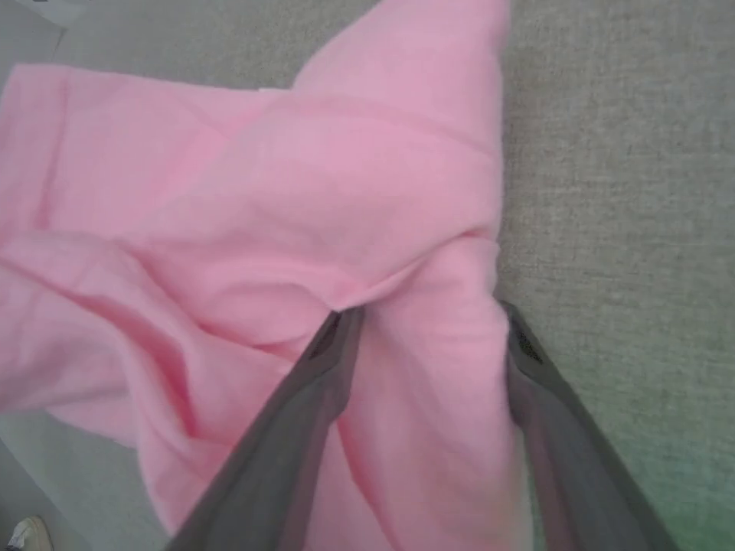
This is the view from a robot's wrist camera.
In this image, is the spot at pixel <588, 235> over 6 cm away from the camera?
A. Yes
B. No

A.

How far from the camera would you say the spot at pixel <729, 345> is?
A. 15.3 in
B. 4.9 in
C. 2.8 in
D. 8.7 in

C.

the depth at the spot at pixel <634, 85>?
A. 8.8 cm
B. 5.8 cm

A.

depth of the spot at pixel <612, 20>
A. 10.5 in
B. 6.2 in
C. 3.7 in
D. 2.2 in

C.

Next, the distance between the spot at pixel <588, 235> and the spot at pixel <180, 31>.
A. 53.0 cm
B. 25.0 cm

B.

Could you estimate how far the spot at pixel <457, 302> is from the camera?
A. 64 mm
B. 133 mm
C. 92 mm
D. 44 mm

C.

